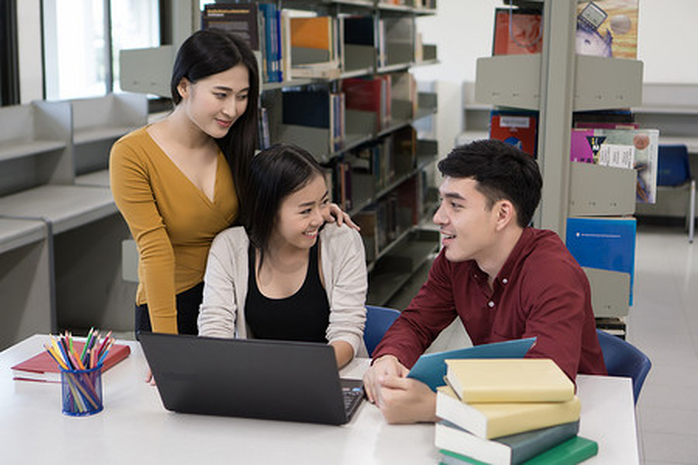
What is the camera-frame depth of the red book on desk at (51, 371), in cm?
184.5
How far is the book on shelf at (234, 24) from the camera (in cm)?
317.6
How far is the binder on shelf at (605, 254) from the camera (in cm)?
307.6
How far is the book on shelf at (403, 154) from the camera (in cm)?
575.8
